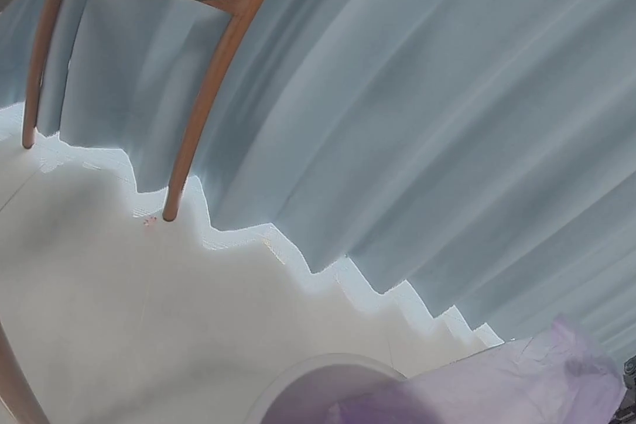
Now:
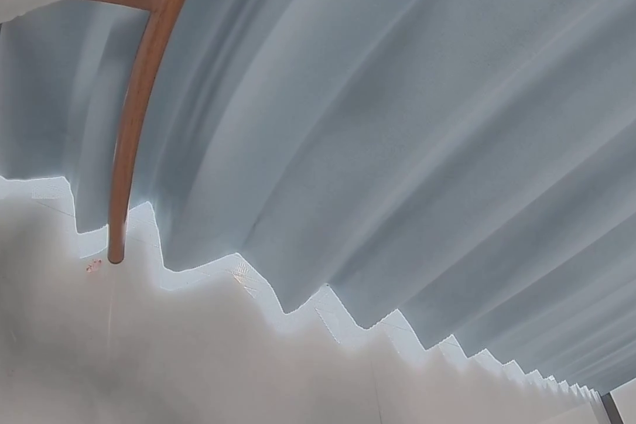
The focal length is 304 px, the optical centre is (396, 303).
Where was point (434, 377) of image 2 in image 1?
[441, 345]
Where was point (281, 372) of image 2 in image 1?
[306, 324]
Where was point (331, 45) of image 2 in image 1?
[358, 53]
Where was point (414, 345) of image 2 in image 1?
[422, 313]
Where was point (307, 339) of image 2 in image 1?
[328, 301]
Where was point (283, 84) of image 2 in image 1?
[321, 81]
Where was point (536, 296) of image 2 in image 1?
[531, 270]
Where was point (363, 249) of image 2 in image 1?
[378, 221]
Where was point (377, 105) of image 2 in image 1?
[392, 98]
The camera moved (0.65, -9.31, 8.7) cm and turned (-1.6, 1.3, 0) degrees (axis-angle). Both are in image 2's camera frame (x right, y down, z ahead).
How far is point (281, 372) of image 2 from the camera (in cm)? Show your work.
Match in image 1: (306, 324)
Lens distortion: too large to triangulate
Estimated depth ≈ 49.9 cm
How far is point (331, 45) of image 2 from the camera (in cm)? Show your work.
Match in image 1: (358, 53)
Lens distortion: too large to triangulate
Estimated depth ≈ 25.5 cm
